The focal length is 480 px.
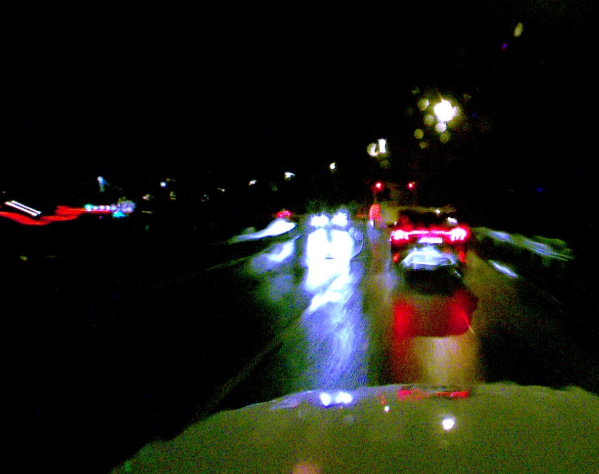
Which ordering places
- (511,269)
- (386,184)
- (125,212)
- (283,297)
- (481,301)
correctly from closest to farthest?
(481,301), (283,297), (511,269), (386,184), (125,212)

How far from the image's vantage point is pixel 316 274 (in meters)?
11.3

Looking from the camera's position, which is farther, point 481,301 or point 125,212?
point 125,212

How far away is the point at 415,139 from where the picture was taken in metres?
38.9

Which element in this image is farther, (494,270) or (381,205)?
(381,205)

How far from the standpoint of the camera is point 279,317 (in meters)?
7.12

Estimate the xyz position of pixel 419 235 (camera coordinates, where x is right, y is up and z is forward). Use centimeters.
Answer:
(235, 0, 944)

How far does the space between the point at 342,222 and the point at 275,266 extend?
883 inches

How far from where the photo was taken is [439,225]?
938 centimetres

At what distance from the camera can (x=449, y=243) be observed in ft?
30.7

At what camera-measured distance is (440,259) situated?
9.26m

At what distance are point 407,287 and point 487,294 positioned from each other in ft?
5.55

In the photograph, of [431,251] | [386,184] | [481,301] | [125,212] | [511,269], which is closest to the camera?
[481,301]

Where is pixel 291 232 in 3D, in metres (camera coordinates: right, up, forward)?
(-0.48, 0.25, 29.76)

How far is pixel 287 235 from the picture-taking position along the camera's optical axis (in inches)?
1051

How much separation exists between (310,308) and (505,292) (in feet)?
11.0

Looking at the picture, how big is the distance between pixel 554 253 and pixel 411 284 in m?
2.89

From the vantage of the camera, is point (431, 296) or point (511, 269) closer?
point (431, 296)

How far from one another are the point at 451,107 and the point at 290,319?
30.0 m

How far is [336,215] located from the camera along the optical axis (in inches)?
1399

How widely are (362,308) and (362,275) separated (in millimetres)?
3553

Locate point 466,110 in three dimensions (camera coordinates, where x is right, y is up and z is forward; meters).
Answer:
(11.92, 9.16, 33.12)

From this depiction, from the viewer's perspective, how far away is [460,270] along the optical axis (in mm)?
9318
